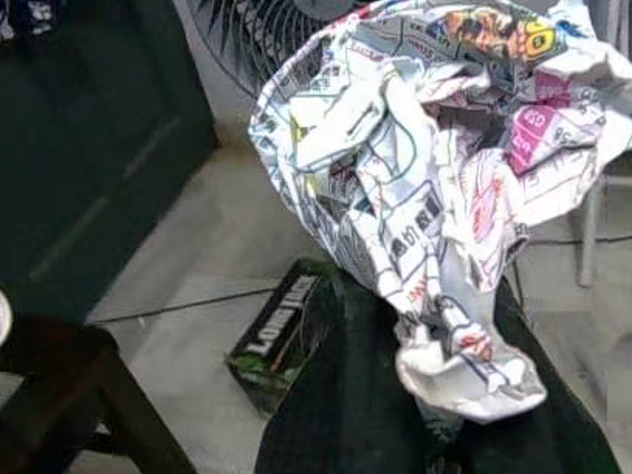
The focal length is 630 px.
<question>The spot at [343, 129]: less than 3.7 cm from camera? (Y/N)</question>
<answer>N</answer>
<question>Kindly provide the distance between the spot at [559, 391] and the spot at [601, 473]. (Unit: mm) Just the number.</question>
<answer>9</answer>
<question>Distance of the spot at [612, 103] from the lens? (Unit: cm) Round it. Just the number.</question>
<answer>8</answer>
